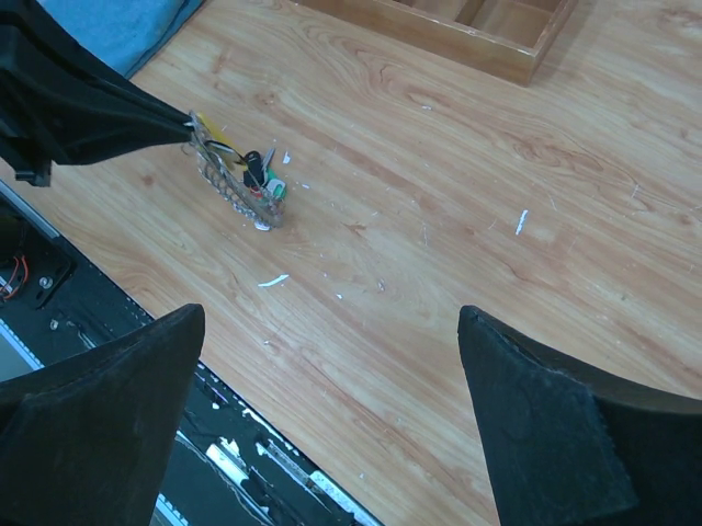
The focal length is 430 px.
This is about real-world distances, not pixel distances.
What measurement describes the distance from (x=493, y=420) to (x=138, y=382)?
0.092 metres

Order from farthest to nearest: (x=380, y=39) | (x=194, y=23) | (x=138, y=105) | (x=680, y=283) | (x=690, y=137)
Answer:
1. (x=194, y=23)
2. (x=380, y=39)
3. (x=690, y=137)
4. (x=680, y=283)
5. (x=138, y=105)

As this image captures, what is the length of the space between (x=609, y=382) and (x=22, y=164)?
308mm

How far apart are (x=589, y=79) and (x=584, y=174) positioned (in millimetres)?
102

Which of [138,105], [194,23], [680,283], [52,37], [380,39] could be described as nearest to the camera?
[52,37]

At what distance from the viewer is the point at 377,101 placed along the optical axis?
463 mm

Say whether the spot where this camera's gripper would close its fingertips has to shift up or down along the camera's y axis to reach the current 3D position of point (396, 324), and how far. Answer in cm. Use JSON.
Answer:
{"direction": "down", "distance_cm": 4.1}

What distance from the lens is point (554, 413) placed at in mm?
81

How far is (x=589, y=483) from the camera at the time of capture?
2.74 inches

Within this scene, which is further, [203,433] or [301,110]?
[301,110]

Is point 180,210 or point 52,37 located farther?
point 180,210

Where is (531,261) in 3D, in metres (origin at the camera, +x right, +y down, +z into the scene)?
(0.168, 0.001, 0.390)

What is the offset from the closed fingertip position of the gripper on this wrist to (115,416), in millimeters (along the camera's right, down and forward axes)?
(-45, 15, -56)

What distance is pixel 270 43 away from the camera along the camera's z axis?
51.3 cm

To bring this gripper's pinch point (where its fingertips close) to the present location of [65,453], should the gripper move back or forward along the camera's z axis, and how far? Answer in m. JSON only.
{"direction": "back", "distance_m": 0.072}

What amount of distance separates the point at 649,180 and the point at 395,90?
0.857 ft

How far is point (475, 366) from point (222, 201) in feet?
1.316

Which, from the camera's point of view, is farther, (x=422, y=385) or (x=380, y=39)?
(x=380, y=39)

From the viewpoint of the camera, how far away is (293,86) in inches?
19.33

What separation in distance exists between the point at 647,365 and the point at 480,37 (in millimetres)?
327

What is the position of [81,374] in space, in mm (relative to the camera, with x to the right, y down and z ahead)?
(-54, 23, 85)

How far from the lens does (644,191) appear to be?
0.383m

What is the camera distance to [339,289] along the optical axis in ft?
1.385

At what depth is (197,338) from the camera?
5.67 inches

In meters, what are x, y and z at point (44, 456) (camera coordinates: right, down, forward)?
(-0.051, 0.033, 0.072)

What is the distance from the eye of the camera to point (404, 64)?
18.37 inches

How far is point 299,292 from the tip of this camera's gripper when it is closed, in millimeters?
285
